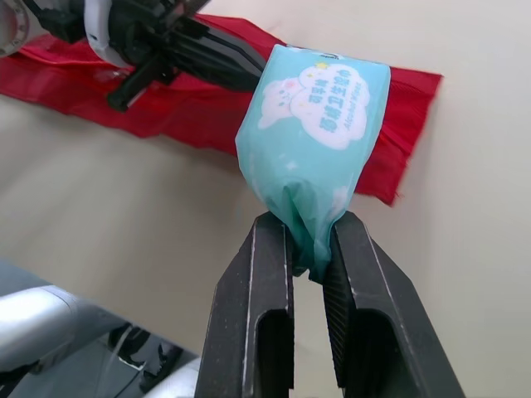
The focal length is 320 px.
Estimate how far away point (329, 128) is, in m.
0.088
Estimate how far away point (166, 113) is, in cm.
27.7
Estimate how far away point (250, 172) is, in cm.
9.0
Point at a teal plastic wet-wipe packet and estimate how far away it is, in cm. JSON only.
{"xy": [319, 115], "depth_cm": 9.0}
